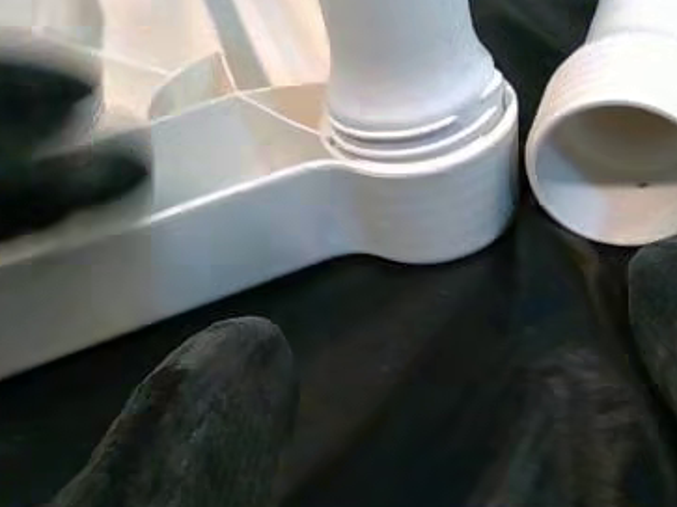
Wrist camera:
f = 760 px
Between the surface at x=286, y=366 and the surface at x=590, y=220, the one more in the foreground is the surface at x=286, y=366.
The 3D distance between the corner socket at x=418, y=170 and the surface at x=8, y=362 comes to 4.4 inches.
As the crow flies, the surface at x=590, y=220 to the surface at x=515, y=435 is 2.5 inches.
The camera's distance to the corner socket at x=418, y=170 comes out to 6.9 inches.
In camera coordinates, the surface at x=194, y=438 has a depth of 2.8 inches.
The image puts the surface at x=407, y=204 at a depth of 7.1 inches.
